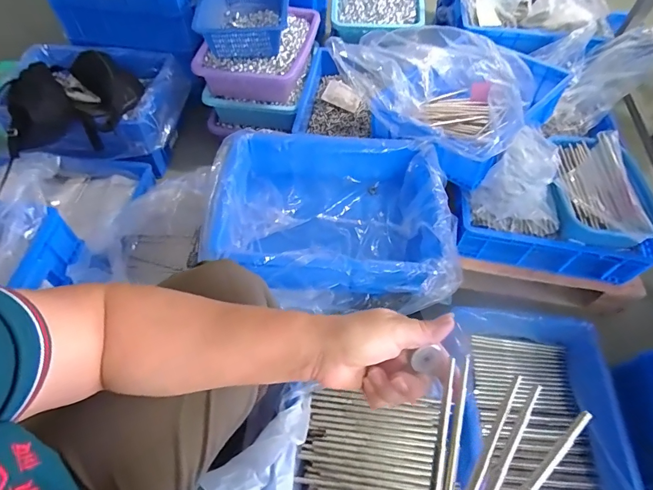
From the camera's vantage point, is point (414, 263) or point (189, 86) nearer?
point (414, 263)

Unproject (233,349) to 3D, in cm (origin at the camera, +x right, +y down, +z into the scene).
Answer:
(-7.8, 8.8, 32.7)

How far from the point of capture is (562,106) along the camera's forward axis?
1046 millimetres

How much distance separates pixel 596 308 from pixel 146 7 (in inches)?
56.15

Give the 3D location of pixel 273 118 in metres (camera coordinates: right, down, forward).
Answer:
(-0.150, -0.355, 1.092)

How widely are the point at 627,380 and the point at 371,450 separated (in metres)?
0.637

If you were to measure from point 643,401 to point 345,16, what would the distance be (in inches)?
49.51

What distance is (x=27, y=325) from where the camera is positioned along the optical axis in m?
0.253

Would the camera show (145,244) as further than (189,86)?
No

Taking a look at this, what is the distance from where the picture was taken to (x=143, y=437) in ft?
1.183

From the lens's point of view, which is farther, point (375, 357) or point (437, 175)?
point (437, 175)

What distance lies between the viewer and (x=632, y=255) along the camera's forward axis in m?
0.826

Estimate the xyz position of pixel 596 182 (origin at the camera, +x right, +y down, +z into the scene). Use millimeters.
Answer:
(588, -135, 846)

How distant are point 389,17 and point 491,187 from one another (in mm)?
691

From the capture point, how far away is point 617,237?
78.9 cm

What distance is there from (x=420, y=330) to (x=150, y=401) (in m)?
0.257

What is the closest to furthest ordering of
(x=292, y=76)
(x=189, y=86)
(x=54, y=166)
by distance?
1. (x=54, y=166)
2. (x=292, y=76)
3. (x=189, y=86)

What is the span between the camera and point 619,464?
721mm

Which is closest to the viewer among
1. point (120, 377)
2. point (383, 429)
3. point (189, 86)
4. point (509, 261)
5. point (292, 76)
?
point (120, 377)

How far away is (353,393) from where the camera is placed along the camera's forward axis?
0.668 meters

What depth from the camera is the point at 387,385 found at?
13.19 inches

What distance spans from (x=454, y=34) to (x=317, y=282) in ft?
2.476

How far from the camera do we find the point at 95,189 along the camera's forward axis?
1043 mm
